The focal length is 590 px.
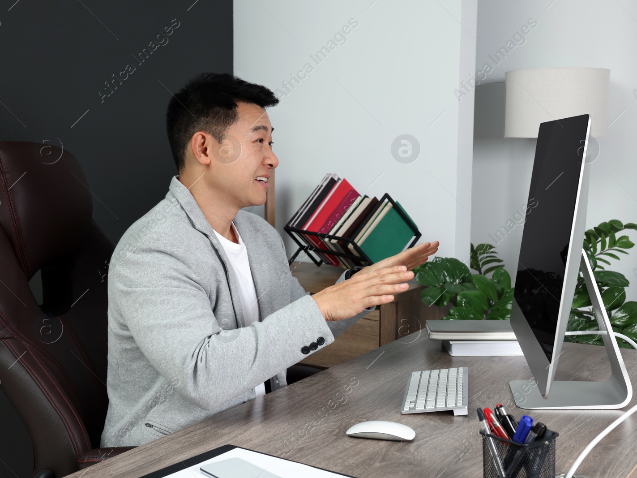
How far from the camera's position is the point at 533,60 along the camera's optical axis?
110 inches

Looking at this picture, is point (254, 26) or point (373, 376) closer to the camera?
point (373, 376)

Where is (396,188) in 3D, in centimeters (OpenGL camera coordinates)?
(33, 21, -251)

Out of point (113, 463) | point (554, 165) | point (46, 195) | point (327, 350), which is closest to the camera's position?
point (113, 463)

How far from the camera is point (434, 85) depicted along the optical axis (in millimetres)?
2384

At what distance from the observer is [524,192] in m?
2.91

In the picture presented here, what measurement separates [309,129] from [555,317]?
77.6 inches

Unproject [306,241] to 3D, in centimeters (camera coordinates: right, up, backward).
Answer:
(-5, -1, -244)

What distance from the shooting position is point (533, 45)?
278 cm

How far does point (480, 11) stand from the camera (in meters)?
2.92

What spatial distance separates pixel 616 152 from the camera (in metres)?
2.65

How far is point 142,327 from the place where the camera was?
106 centimetres

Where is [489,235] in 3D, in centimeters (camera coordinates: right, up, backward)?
(87, 2, -301)

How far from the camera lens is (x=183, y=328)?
1.04m

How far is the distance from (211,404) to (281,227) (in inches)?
73.6

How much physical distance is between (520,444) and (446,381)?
1.58 ft

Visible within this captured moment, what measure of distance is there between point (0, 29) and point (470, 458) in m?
1.86

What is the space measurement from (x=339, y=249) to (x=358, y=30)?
3.22 ft

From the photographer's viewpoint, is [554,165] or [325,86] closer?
[554,165]

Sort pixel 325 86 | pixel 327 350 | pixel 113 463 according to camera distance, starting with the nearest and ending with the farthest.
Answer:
1. pixel 113 463
2. pixel 327 350
3. pixel 325 86

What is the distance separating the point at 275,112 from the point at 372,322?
4.06ft

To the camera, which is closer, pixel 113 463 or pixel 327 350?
pixel 113 463

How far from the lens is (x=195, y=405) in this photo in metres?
1.13
